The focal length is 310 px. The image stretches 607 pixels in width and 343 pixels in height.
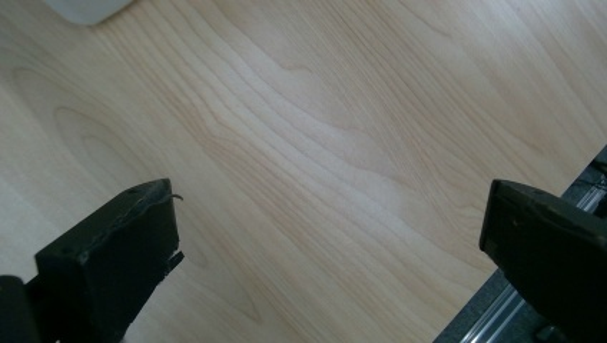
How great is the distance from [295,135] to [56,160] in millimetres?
138

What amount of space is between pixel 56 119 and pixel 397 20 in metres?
0.220

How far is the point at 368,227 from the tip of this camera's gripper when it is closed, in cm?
10.5

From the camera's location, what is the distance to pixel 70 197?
176mm

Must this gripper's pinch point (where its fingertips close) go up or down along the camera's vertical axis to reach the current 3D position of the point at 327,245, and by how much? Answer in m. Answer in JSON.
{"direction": "down", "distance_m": 0.041}

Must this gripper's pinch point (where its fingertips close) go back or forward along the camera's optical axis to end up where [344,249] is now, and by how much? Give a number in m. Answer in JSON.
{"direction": "forward", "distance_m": 0.091}

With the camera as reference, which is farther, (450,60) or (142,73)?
(450,60)

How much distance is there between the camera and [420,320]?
0.696ft

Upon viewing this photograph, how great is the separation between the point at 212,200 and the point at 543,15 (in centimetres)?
27.6

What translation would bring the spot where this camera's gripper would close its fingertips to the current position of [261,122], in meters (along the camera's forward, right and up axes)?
(0.083, -0.035, 0.037)

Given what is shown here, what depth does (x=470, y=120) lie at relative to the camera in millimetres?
221

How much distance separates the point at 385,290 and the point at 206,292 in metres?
0.116

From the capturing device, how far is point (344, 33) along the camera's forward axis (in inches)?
8.07

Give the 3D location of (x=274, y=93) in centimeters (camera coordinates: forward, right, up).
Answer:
(19.7, -1.8, 4.9)

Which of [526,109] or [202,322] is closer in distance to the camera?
[202,322]

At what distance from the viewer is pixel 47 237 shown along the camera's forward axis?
173mm

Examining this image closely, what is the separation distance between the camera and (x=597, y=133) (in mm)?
240

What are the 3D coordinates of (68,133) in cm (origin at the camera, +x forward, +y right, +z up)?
(17.6, -13.4, 2.1)

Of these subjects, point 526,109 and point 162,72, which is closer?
point 162,72

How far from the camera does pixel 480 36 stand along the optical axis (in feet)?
0.731

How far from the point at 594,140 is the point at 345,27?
213 millimetres

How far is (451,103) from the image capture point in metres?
0.218

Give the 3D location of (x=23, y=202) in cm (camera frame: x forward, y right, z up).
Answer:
(17.2, -15.5, -1.7)

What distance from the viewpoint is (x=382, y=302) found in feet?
0.681

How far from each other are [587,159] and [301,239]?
230 millimetres
